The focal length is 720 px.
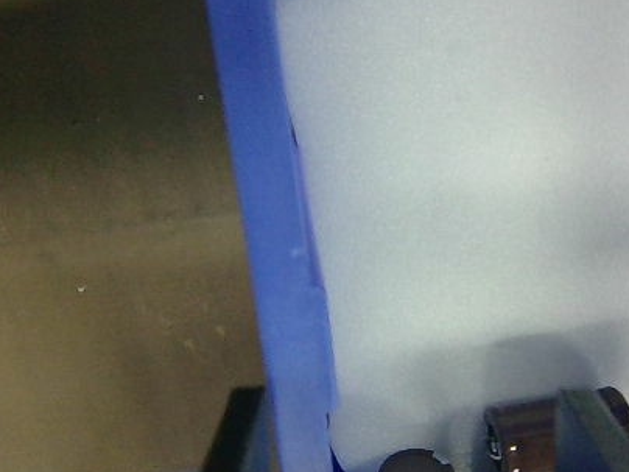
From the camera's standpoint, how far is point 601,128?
0.282 m

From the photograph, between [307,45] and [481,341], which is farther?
[481,341]

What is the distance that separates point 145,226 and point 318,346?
13.9 centimetres

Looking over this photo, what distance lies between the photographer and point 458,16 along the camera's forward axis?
10.34 inches

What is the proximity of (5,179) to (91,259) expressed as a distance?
0.144ft

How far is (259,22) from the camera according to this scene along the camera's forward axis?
137 mm

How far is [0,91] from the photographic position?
26.5cm

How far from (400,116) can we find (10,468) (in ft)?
0.733

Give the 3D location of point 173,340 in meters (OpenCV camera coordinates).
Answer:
(-0.059, 0.043, 0.306)

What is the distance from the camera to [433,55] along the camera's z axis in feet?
0.878

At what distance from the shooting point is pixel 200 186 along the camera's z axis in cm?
28.3

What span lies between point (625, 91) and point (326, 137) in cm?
12.0

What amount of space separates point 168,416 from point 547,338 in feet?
0.550

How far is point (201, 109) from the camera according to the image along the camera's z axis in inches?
10.71

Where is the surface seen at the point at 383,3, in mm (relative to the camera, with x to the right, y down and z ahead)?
(25, -85, 259)

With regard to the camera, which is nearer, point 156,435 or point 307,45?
point 307,45

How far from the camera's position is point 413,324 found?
1.012ft

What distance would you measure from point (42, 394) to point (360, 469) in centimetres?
14.1

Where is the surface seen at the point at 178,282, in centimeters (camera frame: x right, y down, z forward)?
(-5.5, 1.9, 29.7)

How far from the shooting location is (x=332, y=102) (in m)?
0.271
